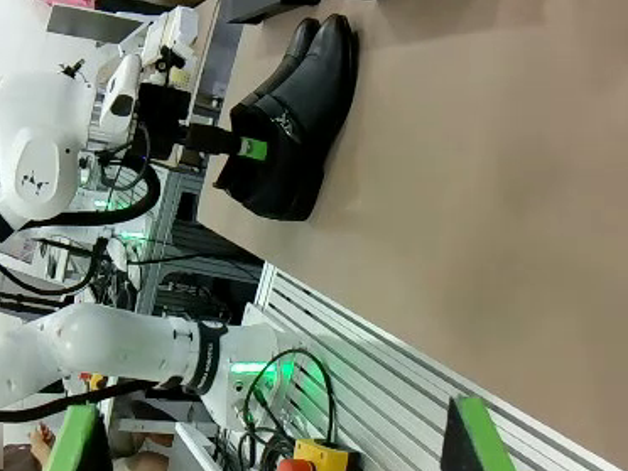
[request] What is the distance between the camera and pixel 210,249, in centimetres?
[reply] 223.6 cm from the camera.
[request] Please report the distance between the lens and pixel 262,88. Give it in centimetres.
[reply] It's roughly 78.7 cm from the lens.
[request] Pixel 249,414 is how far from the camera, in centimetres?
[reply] Looks like 99.1 cm.
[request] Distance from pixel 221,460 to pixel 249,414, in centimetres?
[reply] Approximately 18.0 cm.
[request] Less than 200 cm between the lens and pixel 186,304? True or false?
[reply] false
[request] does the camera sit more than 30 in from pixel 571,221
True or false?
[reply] false
